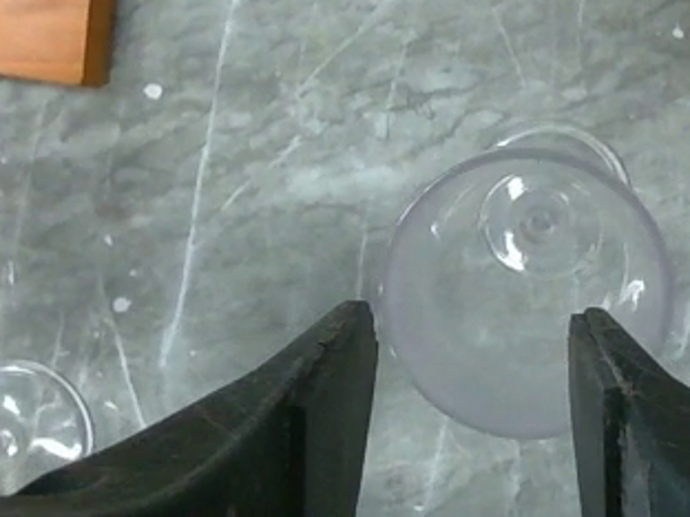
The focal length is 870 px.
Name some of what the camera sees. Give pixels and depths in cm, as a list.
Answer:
- table [335, 25]: 36.5 cm

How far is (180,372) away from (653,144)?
8.96 inches

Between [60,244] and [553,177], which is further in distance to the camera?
[60,244]

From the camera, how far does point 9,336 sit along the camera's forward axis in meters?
0.42

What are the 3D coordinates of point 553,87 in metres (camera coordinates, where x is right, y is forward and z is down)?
(0.085, 0.346, -0.070)

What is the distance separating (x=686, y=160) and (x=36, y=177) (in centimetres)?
28.0

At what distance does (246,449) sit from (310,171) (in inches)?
11.52

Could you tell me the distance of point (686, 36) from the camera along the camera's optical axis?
0.33 metres

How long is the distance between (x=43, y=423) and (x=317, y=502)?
34.7 cm

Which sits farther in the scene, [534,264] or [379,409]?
[379,409]

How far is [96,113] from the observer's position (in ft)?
1.30

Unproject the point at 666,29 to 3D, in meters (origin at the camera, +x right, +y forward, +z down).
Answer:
(0.129, 0.331, -0.092)

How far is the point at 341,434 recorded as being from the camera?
4.82 inches

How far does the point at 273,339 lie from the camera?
1.284 ft

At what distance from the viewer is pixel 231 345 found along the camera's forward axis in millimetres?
397

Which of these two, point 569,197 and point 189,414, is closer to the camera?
point 189,414

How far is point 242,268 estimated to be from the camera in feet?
1.28

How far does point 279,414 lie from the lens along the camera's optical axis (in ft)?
0.33
